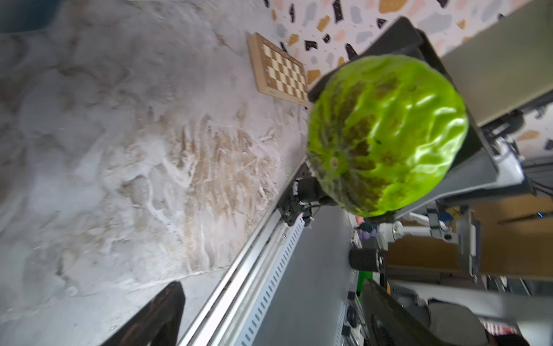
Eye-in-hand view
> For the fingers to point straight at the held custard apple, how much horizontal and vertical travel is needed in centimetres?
Right by 4.3 centimeters, up by 6.9 centimeters
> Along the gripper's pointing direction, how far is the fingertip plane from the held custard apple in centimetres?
1.1 centimeters
